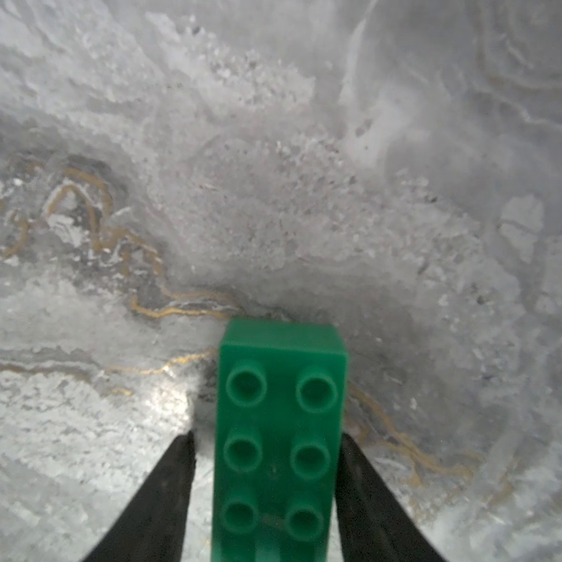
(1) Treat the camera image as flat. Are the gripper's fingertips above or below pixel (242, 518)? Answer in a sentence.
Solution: In the camera image, the gripper's fingertips are above pixel (242, 518).
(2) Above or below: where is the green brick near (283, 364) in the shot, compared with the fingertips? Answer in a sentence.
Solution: In the shot, the green brick near (283, 364) is above the fingertips.
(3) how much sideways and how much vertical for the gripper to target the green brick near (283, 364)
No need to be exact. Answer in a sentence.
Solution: Aligning the claw with the green brick in the gripper frame takes 0 centimeters right and 4 centimeters up.
